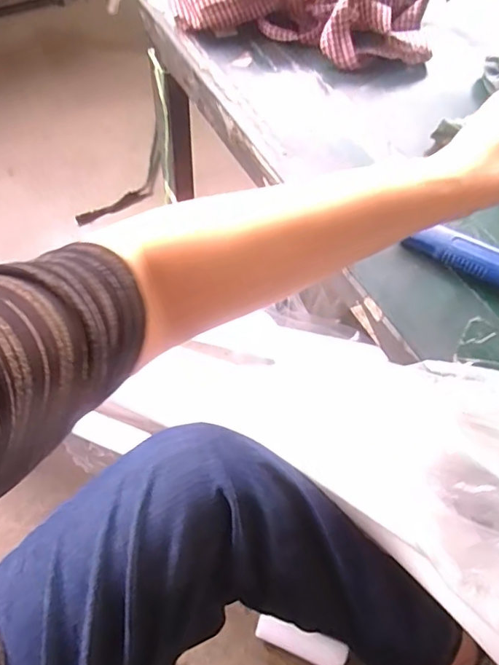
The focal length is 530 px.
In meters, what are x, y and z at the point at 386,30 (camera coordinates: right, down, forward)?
(0.158, -0.348, 0.615)

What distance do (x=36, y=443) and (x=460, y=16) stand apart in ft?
2.481

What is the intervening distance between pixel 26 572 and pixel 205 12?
0.619 meters

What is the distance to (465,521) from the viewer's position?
384 mm

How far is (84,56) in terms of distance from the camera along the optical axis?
194.0 centimetres

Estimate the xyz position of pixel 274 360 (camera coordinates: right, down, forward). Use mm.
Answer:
(36, 39, 755)

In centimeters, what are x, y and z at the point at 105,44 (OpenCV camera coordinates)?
(-53.2, -105.9, 192.9)

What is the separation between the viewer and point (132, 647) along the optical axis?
0.393 metres

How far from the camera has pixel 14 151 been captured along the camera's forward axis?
1660mm

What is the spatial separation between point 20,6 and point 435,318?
2113 mm

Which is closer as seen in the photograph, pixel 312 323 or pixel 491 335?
pixel 491 335

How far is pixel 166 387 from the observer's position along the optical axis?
2.741 feet

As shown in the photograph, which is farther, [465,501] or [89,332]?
[465,501]

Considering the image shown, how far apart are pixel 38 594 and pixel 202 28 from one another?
622 mm

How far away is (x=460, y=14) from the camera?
704 millimetres

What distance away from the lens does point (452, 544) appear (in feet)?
1.269

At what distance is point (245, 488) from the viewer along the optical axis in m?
0.425

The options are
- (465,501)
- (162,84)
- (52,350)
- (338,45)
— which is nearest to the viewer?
(52,350)

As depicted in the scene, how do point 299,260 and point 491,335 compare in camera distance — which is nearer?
point 299,260

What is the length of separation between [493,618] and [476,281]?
0.842 ft

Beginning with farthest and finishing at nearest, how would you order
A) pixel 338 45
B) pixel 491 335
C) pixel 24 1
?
pixel 24 1 → pixel 338 45 → pixel 491 335

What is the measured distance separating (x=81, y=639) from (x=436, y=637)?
332mm

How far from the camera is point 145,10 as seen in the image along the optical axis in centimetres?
68.3
